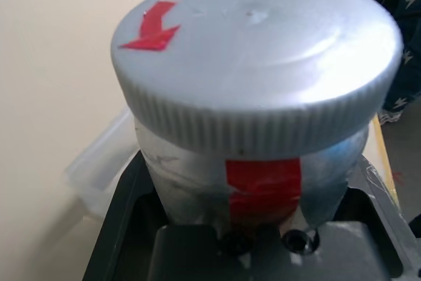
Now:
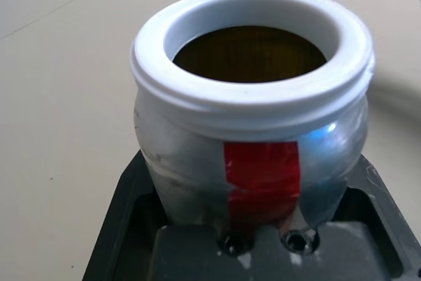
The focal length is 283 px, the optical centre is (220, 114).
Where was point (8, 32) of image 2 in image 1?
out of view
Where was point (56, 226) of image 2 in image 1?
out of view
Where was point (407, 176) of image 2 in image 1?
hidden
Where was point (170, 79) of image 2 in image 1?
moved
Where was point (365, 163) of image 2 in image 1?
on the gripper
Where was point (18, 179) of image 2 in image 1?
out of view
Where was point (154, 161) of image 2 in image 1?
on the gripper
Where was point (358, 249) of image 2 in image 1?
on the gripper
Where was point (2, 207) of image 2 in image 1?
out of view
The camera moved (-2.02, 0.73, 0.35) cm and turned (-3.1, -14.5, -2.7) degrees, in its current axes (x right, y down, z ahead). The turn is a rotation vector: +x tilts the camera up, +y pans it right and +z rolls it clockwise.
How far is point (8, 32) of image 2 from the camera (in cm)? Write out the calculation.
In image 1: out of view, so can't triangulate
Depth by eye ≈ 37.3 cm
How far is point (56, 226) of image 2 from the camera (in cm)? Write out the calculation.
In image 1: out of view, so can't triangulate
Depth by eye ≈ 19.5 cm
